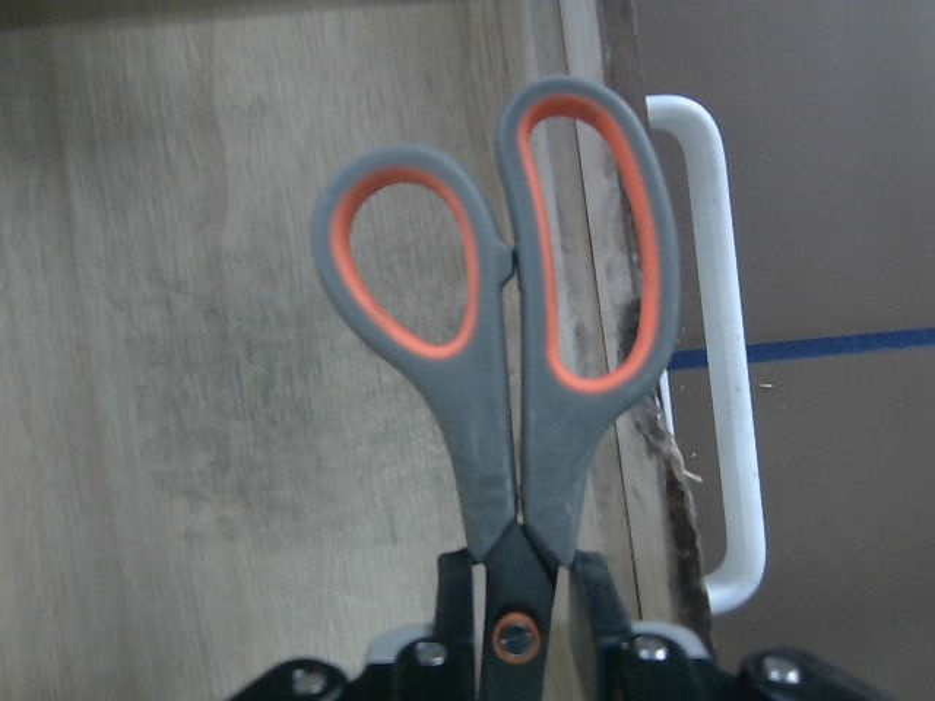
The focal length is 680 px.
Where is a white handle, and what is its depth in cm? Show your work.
Position in the image: (677, 116)
Endpoints: (682, 96), (742, 602)
Apparent span = √((742 − 682)² + (602 − 96)²) = 510 px
Actual span ≈ 16.4 cm
Distance from the camera = focal length × actual span ÷ apparent span = 680 × 16.4 ÷ 510 = 21.9 cm
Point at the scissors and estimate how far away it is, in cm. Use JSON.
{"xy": [459, 376], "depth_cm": 14.2}
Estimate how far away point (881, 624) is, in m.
0.37
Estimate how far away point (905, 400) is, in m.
0.36
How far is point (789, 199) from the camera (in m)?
0.35
